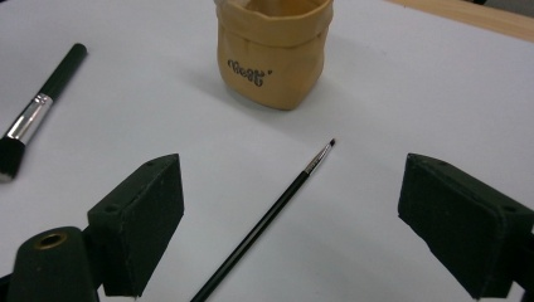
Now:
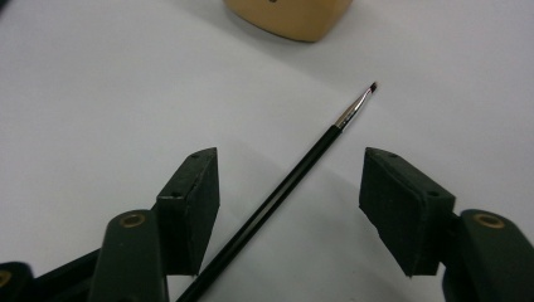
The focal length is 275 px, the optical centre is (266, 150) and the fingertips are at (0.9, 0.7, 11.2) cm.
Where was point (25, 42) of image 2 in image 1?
[80, 113]
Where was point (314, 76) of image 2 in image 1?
[290, 135]
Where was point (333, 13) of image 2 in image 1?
[302, 90]
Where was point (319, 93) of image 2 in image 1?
[293, 148]
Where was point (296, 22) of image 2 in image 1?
[276, 95]
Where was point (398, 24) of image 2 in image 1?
[353, 94]
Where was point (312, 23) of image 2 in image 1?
[288, 96]
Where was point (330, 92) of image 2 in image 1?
[302, 147]
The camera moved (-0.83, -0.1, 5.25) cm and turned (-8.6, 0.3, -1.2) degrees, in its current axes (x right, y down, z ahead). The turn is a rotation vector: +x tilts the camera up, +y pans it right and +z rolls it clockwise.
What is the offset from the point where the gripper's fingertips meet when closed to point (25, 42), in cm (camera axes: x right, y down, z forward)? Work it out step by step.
In image 1: (80, 113)
Lens distortion: small
With the camera's turn undone = (80, 113) rotated by (8.6, -0.3, 1.2) degrees = (73, 65)
Parallax in x = 73 - 25 = 48 px
Pixels from centre = 73 - 266 = -193 px
Depth = (focal length × move right - pixels from centre × move ahead) / parallax = (275 × (-0.83) - (-193) × 5.25) / 48 = (-228.25 - (-1013.25)) / 48 = 785 / 48 = 16.4 cm
Right of the camera ≈ -14.5 cm
Down from the camera ≈ -6.5 cm
Offset = (right, down, depth) - fingertips = (-14.5, -6.5, 16.4) - (0.9, 0.7, 11.2) = (-15.4, -7.2, 5.2) cm
Would the fingertips close on that exact spot? no
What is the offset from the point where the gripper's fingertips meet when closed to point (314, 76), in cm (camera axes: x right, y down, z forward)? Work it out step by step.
In image 1: (290, 135)
Lens distortion: small
With the camera's turn undone = (290, 135) rotated by (8.6, -0.3, 1.2) degrees = (290, 93)
Parallax in x = 290 - 314 = -24 px
Pixels from centre = 290 - 266 = 24 px
Depth = (focal length × move right - pixels from centre × move ahead) / parallax = (275 × (-0.83) - 24 × 5.25) / (-24) = (-228.25 - 126) / (-24) = -354.25 / (-24) = 14.8 cm
Right of the camera = (x - centre x) × depth / focal length = (314 - 266) × 14.8 / 275 = 2.6 cm
Down from the camera = (y - centre y) × depth / focal length = (76 - 150) × 14.8 / 275 = -4.0 cm
Offset = (right, down, depth) - fingertips = (2.6, -4.0, 14.8) - (0.9, 0.7, 11.2) = (1.7, -4.7, 3.6) cm
Would the fingertips close on that exact spot? no
